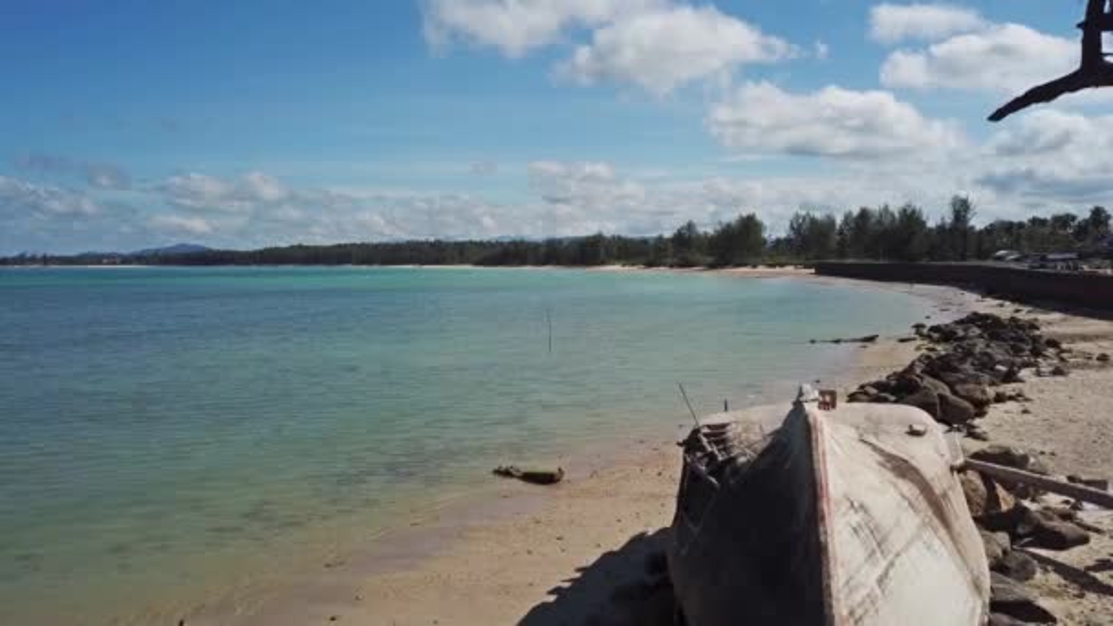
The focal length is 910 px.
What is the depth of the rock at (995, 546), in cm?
739.5
